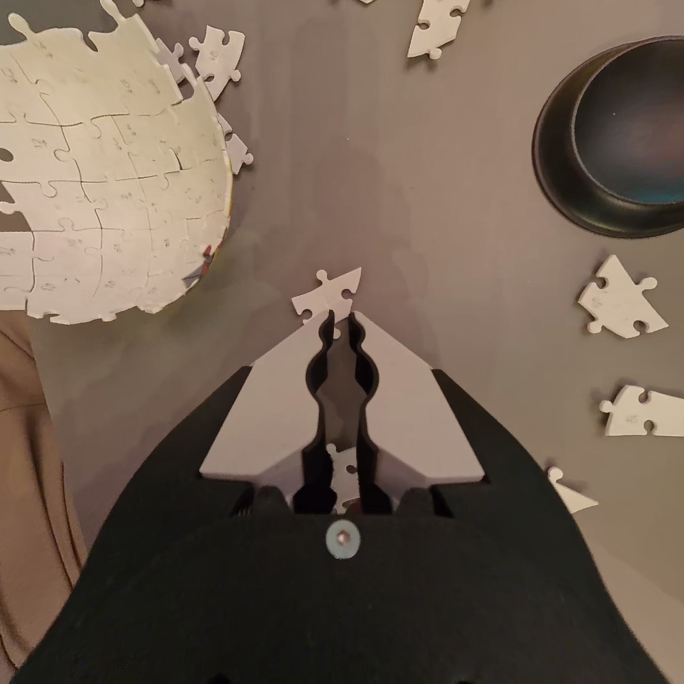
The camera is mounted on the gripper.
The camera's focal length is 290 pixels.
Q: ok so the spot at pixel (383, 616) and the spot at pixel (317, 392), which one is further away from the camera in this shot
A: The spot at pixel (317, 392)
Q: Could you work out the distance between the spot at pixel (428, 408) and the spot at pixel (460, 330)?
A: 81 millimeters
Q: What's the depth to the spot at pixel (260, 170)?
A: 162 millimeters
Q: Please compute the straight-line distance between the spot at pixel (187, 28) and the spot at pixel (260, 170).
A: 96 millimeters
